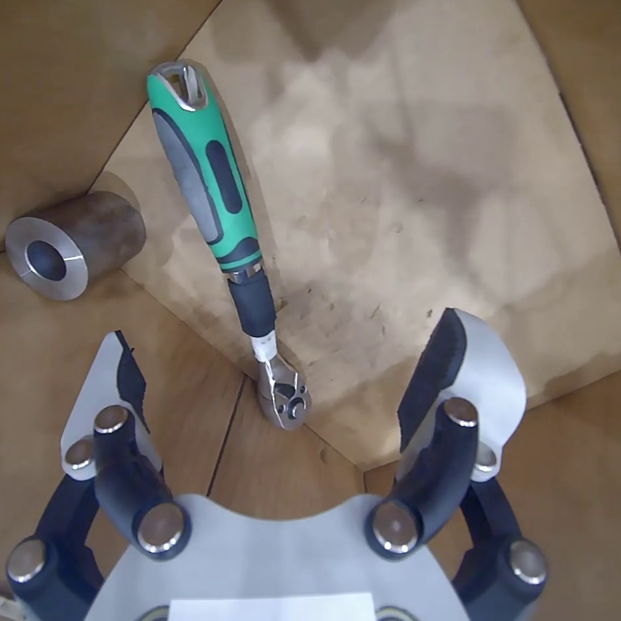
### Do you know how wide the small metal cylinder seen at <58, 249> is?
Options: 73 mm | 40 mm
40 mm

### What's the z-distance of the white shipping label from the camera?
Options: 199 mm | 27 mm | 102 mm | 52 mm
52 mm

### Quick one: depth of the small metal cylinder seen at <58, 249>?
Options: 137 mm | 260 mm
137 mm

